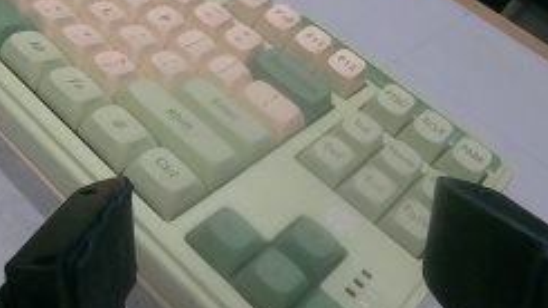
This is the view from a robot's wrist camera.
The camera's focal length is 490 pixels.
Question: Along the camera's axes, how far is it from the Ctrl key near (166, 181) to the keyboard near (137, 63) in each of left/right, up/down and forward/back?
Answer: left by 1.7 centimetres, then up by 4.7 centimetres, then forward by 3.6 centimetres

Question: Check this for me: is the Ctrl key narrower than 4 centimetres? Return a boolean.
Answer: true

